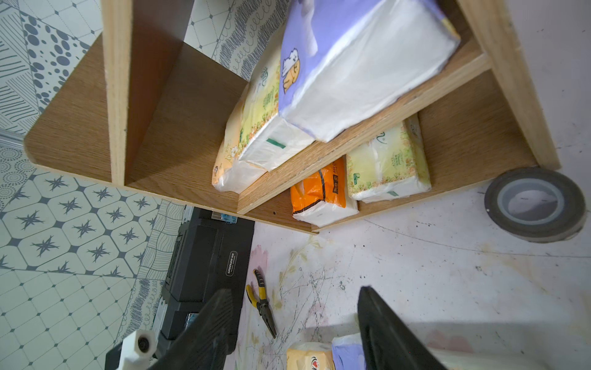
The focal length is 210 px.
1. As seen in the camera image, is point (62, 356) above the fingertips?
no
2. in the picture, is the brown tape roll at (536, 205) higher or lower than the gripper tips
higher
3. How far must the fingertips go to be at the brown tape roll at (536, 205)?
9.6 in
